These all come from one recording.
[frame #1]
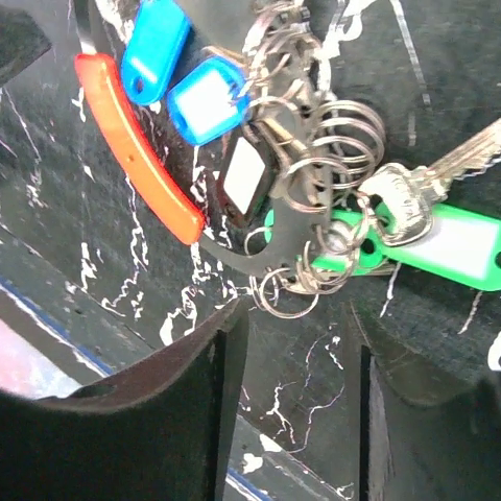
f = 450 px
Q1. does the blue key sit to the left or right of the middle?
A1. left

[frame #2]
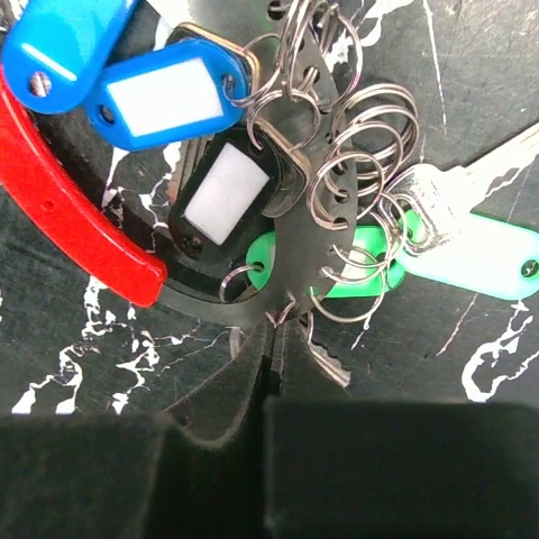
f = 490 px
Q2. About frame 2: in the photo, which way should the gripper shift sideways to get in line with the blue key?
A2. left

